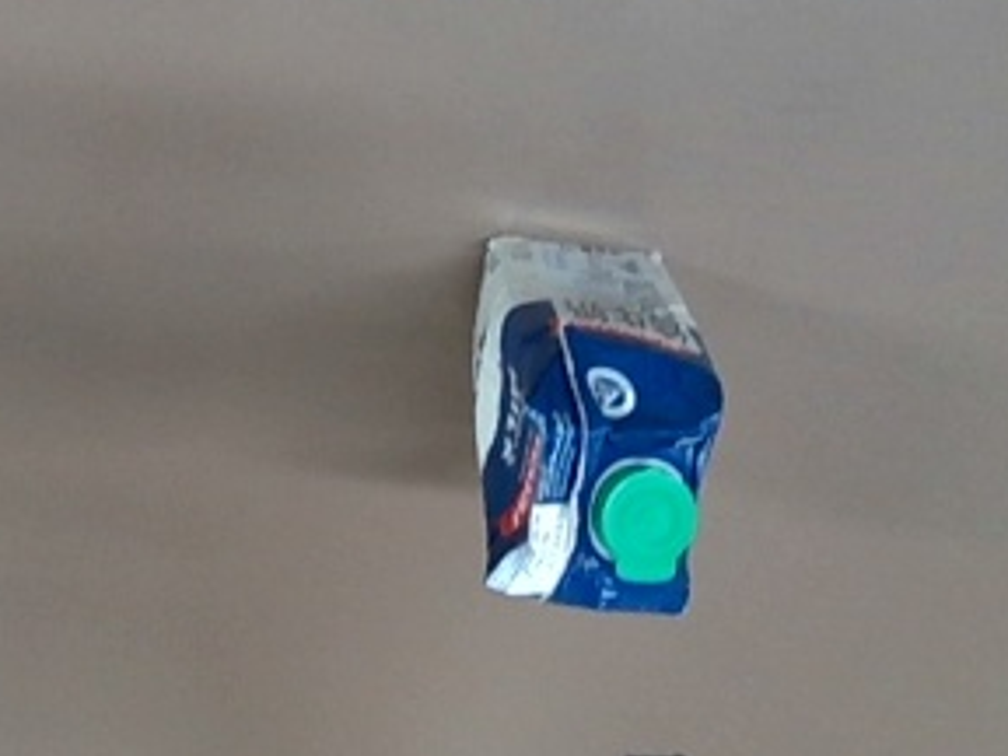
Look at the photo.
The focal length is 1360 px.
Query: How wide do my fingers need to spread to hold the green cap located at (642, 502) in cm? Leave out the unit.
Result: 3.2
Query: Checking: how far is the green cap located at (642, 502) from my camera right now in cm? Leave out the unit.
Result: 41.3
